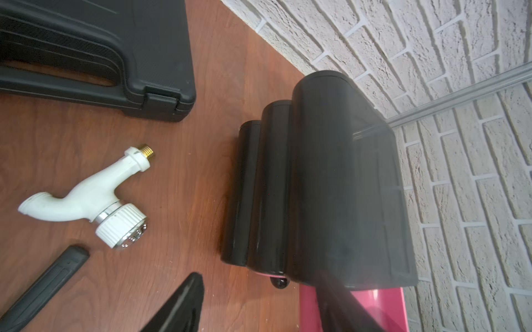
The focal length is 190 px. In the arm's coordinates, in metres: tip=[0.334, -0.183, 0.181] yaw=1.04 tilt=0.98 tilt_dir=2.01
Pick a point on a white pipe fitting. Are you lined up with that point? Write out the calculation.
White pipe fitting: pixel (91, 202)
Spot straight below the gripper: (168, 248)
Gap right in the picture ~ -0.077 m
Gap up in the picture ~ 0.043 m
Picture right, in the arm's axes = (cos(yaw), sin(yaw)) = (cos(1.04), sin(1.04)) = (0.506, 0.862)
Picture up, in the arm's axes = (-sin(yaw), cos(yaw)) = (-0.862, 0.506)
Move = gap right * picture right + gap up * picture up = -0.077 * (0.506, 0.862) + 0.043 * (-0.862, 0.506) = (-0.076, -0.045) m
Goal = tip + move = (0.334, -0.183) + (-0.076, -0.045) = (0.258, -0.228) m
Length of the move = sqrt((-0.076)**2 + (-0.045)**2) = 0.088 m
Lined up (within 0.02 m)? 0.088 >= 0.02, so no
